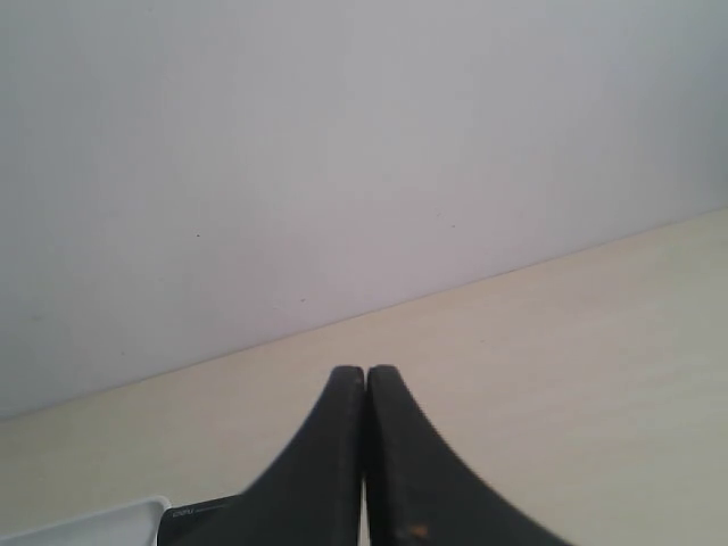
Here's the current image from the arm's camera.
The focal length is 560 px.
> Depth of pixel (369, 52) from the viewer?
23 in
> Please report the distance between the lens and pixel (524, 30).
23 in
> How far is pixel (523, 496) from where the picture was taken?
15 in
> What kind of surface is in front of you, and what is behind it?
A plain, light beige surface with a pale wall behind it.
> I wonder if the spot at (115, 518) is further away from the camera than pixel (21, 207).
no
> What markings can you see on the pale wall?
A few tiny dark specks.
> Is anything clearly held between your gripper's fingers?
No, nothing that can be seen.
